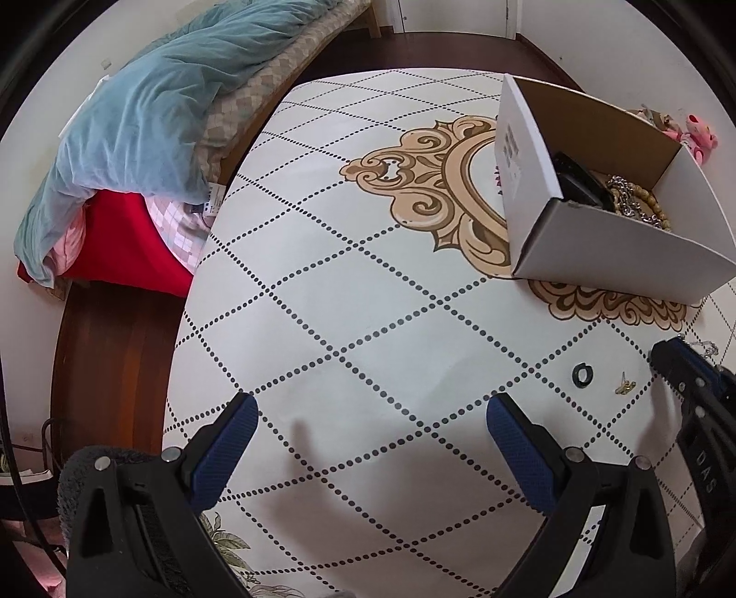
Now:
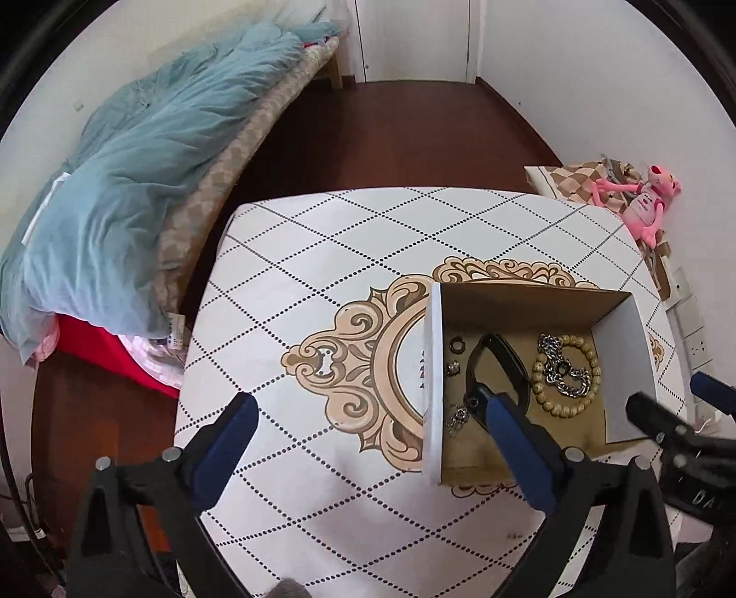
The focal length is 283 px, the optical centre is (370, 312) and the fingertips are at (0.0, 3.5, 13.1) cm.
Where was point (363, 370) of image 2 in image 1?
[434, 174]
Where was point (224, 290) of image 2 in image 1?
[277, 133]
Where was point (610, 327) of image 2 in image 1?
[670, 183]
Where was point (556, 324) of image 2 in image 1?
[621, 172]
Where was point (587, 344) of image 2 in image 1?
[652, 198]
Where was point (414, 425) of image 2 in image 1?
[497, 227]
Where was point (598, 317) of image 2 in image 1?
[659, 172]
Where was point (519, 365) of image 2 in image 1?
[597, 182]
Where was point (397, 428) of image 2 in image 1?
[477, 228]
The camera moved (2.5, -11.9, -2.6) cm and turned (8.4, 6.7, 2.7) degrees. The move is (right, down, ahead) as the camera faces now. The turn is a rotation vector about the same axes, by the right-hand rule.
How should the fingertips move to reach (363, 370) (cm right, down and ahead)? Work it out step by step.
In image 1: (434, 174)
Lens distortion: too large to triangulate
Estimated depth ≈ 22.5 cm
Right of the camera = (x - centre x) * depth / focal length = (363 - 370) * 22.5 / 283 = -0.6 cm
Down from the camera = (y - centre y) * depth / focal length = (370 - 312) * 22.5 / 283 = 4.6 cm
Offset = (right, down, depth) - fingertips = (-0.6, 4.6, 22.5) - (0.0, 3.5, 13.1) = (-0.6, 1.1, 9.4) cm
Is that point where the fingertips would close? no
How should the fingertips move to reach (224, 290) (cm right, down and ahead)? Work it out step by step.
In image 1: (277, 133)
Lens distortion: too large to triangulate
Estimated depth ≈ 27.5 cm
Right of the camera ≈ -15.8 cm
Down from the camera ≈ -2.5 cm
Offset = (right, down, depth) - fingertips = (-15.8, -2.5, 27.5) - (0.0, 3.5, 13.1) = (-15.8, -6.0, 14.4) cm
Is that point where the fingertips would close? no
